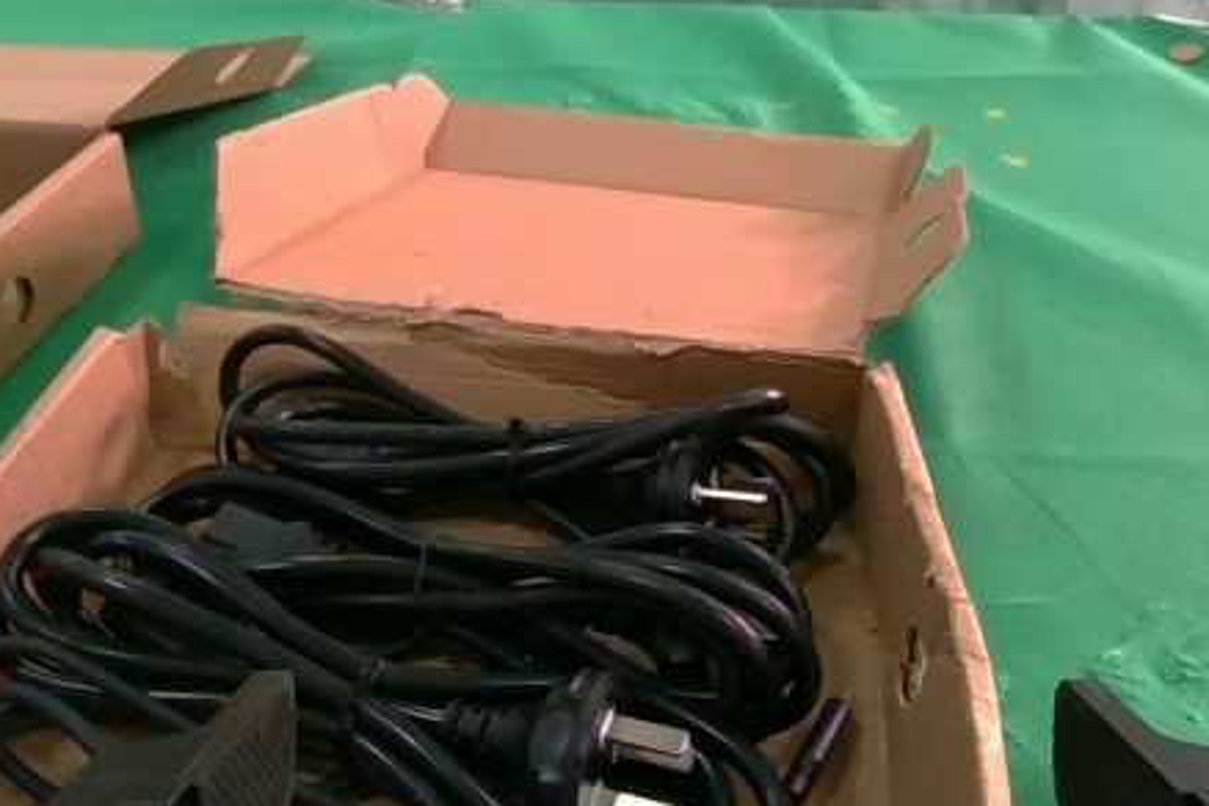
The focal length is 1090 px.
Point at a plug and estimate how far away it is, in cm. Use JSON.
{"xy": [558, 746], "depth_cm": 22.8}
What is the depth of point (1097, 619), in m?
0.303
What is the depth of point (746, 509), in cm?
30.6
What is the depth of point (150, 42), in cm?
69.8
